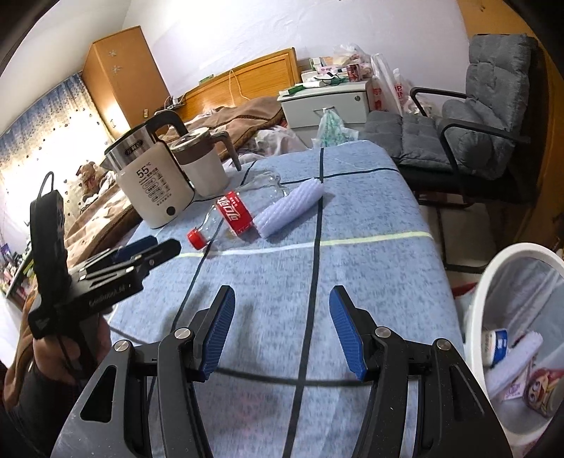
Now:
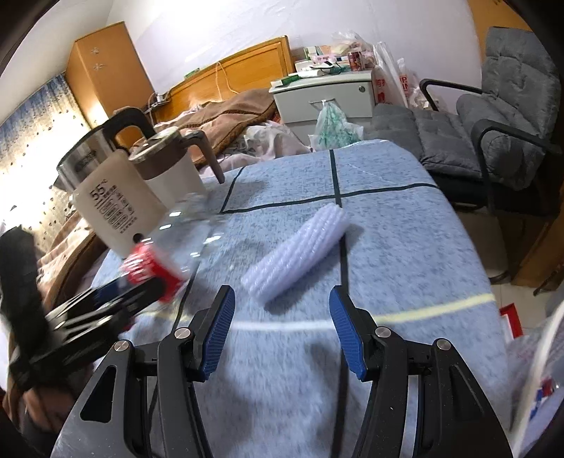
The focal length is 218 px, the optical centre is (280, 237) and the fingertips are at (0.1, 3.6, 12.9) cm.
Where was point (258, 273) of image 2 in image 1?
[263, 215]
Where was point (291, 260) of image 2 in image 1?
[285, 208]
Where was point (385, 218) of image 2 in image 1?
[351, 189]
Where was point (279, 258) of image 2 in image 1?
[277, 206]
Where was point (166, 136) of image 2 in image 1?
[199, 134]
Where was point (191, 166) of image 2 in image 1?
[217, 158]
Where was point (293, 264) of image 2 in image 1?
[286, 210]
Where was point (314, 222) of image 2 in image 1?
[300, 188]
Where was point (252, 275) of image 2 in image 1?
[260, 216]
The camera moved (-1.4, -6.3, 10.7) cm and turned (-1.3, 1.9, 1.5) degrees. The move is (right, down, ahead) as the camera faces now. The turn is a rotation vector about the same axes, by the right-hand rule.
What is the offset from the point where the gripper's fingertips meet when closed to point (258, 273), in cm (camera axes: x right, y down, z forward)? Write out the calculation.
Same point in image 1: (263, 215)
Lens distortion: small
With the camera's turn undone = (263, 215) rotated by (1.3, -1.9, -1.5) degrees = (255, 210)
Parallax in y = 210 - 273 = -63 px
Pixels from centre = 210 - 237 = -27 px
Depth = (focal length * move down - pixels from centre * move ahead) / parallax = (218 * (-6.3) - (-27) * 10.7) / (-63) = (-1373.4 - (-288.9)) / (-63) = -1084.5 / (-63) = 17.2 cm
Right of the camera = (x - centre x) * depth / focal length = (258 - 280) * 17.2 / 218 = -1.7 cm
Down from the camera = (y - centre y) * depth / focal length = (273 - 237) * 17.2 / 218 = 2.8 cm
Offset = (right, down, depth) - fingertips = (-1.7, 2.8, 17.2) - (0.1, 3.6, 12.9) = (-1.8, -0.8, 4.3) cm
Is that point where the fingertips would close? no
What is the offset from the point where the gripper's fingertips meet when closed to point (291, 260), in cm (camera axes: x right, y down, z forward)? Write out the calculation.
Same point in image 1: (285, 208)
Lens distortion: small
With the camera's turn undone = (285, 208) rotated by (1.3, -1.9, -1.5) degrees = (277, 203)
Parallax in y = 203 - 260 = -57 px
Pixels from centre = 203 - 237 = -34 px
Depth = (focal length * move down - pixels from centre * move ahead) / parallax = (218 * (-6.3) - (-34) * 10.7) / (-57) = (-1373.4 - (-363.8)) / (-57) = -1009.6 / (-57) = 17.7 cm
Right of the camera = (x - centre x) * depth / focal length = (291 - 280) * 17.7 / 218 = 0.9 cm
Down from the camera = (y - centre y) * depth / focal length = (260 - 237) * 17.7 / 218 = 1.9 cm
Offset = (right, down, depth) - fingertips = (0.9, 1.9, 17.7) - (0.1, 3.6, 12.9) = (0.8, -1.7, 4.8) cm
Is that point where the fingertips would close? no
